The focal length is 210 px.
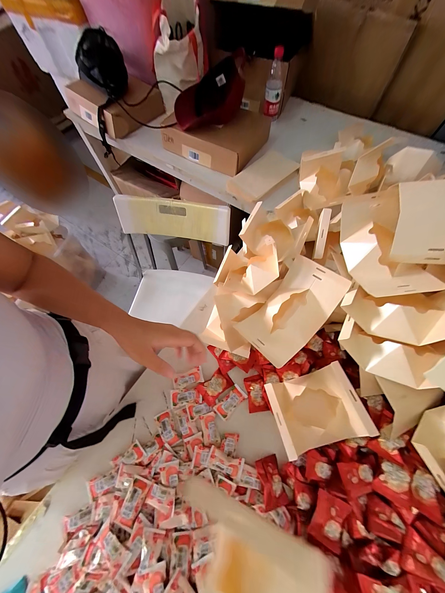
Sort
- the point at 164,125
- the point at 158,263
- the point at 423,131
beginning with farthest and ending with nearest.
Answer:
the point at 158,263 > the point at 423,131 > the point at 164,125

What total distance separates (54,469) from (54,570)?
0.187 meters

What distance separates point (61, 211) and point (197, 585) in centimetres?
231.4

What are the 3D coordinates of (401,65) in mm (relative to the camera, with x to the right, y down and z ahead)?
(725, -938, 845)

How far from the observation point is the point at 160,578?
0.336 meters

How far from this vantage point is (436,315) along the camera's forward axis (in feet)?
1.133

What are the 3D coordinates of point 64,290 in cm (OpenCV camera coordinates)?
(-24.0, -0.9, 31.6)

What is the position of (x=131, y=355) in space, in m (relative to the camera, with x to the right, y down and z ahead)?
(-0.124, 0.081, 0.285)

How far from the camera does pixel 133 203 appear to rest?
71.7 centimetres

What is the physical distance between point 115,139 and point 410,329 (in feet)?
3.885

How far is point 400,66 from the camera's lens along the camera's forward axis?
84.8 cm

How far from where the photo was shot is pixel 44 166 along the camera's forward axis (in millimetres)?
1567

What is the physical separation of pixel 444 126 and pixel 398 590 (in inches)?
55.29

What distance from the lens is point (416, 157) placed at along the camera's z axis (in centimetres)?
65.4

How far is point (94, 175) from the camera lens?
5.430 ft

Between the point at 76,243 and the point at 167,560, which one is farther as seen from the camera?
the point at 76,243

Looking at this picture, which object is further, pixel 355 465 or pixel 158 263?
pixel 158 263

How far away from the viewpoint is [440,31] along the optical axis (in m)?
0.729

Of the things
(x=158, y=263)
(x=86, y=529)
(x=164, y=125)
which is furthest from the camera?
(x=158, y=263)

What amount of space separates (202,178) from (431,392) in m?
0.849

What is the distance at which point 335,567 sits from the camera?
340 millimetres

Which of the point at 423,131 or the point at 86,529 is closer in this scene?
the point at 86,529

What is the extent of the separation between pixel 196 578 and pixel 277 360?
1.241ft
